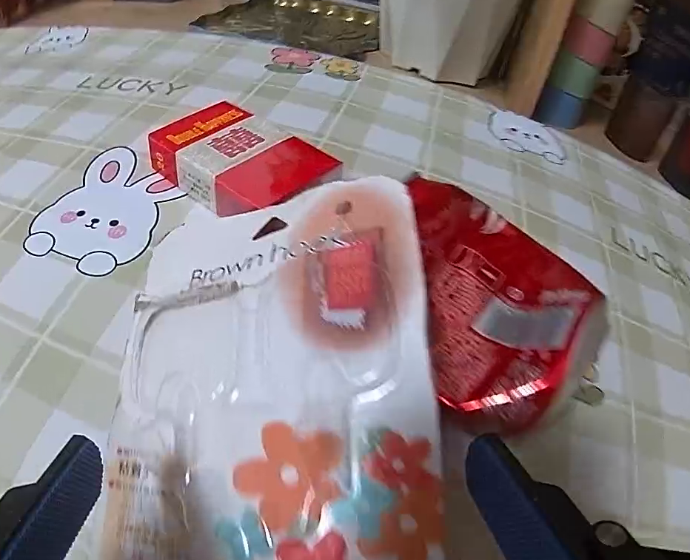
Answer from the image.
> Find how much deeper the point at (59, 304) is than the white flower-printed plastic package at (286, 432) in this image. Answer in mm. Digits only.
41
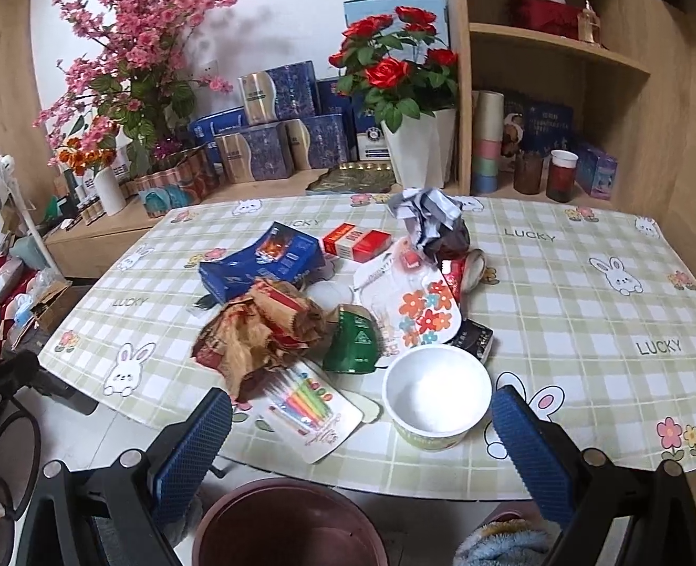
> Find how much deeper the rose pot at (415, 142) is than the marker card at (310, 411) in this image. Answer in mm. Digits only.
339
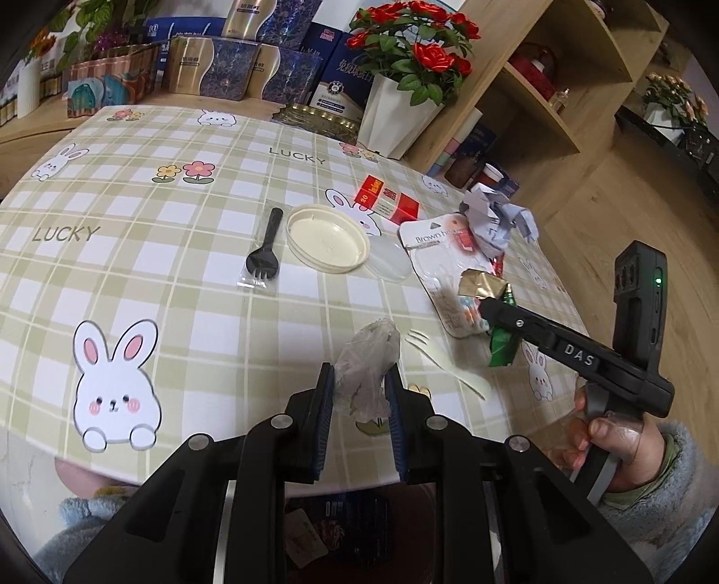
> Find how much deeper the point at (278, 109) is than the open bin at (341, 525) in this image. Answer in mm. Digits only.
178
